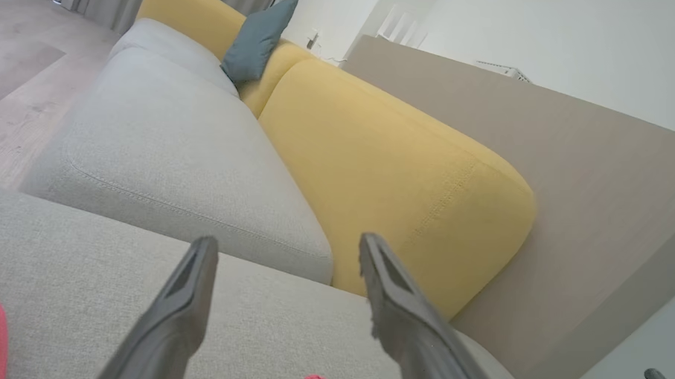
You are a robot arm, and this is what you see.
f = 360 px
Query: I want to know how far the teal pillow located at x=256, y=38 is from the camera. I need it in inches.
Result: About 70.4 inches
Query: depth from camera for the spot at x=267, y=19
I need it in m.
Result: About 1.842 metres
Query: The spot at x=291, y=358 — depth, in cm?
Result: About 33.8 centimetres
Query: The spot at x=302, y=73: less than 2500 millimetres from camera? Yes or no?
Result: Yes
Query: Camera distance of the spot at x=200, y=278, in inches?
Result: About 3.3 inches
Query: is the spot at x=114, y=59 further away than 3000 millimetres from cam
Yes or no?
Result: No
